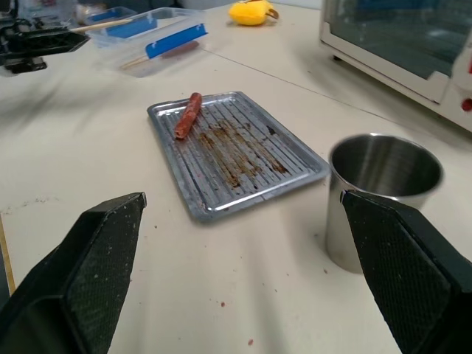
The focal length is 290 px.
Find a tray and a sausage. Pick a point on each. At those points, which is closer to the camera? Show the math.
Tray: at (238, 158), depth ≈ 31.6 cm
Sausage: at (189, 116), depth ≈ 35.8 cm
Depths: 31.6 < 35.8
Closer to the camera: tray
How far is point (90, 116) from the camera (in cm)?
40.5
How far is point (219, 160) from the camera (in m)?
0.32
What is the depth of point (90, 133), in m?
0.37
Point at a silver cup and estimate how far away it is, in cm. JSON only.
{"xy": [386, 166], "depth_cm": 20.0}
